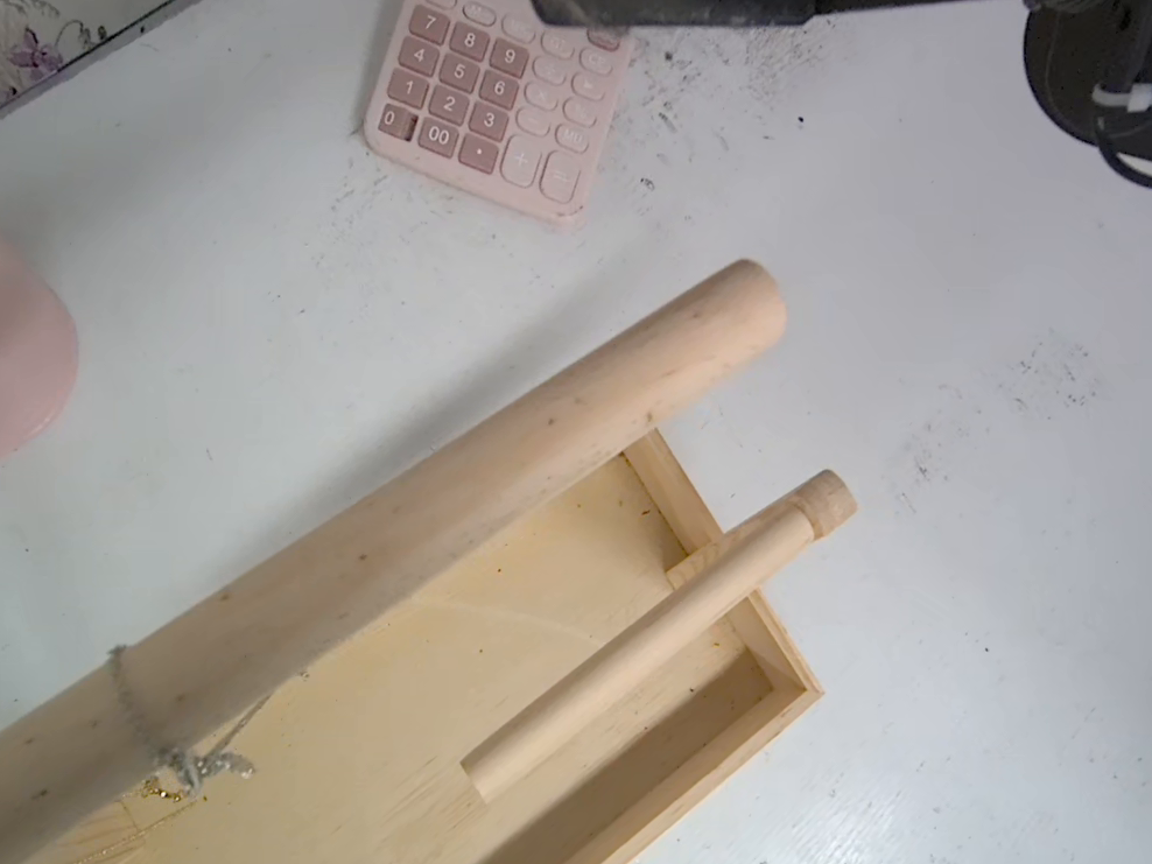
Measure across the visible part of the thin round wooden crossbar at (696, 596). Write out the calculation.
True span ≈ 14.4 cm
Opposite edges: (470, 777), (841, 481)
Apparent span = √((841 - 470)² + (777 - 481)²) = 475 px
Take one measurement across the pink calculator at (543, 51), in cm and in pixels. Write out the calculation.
True span ≈ 11.8 cm
Opposite edges: (402, 7), (623, 77)
Apparent span = √((623 - 402)² + (77 - 7)²) = 232 px
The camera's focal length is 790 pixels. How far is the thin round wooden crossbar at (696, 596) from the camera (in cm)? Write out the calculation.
Depth = focal length · true span / apparent span = 790 · 14.4 / 475 = 23.9 cm
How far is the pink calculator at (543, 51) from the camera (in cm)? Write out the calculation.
Depth = focal length · true span / apparent span = 790 · 11.8 / 232 = 40.2 cm
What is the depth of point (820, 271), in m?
0.45
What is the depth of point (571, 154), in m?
0.41
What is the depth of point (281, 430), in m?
0.37
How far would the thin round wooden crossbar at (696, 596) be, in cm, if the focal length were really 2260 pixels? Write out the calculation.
Depth = focal length · true span / apparent span = 2260 · 14.4 / 475 = 68.5 cm
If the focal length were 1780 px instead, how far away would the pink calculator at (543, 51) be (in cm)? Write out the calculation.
Depth = focal length · true span / apparent span = 1780 · 11.8 / 232 = 90.5 cm
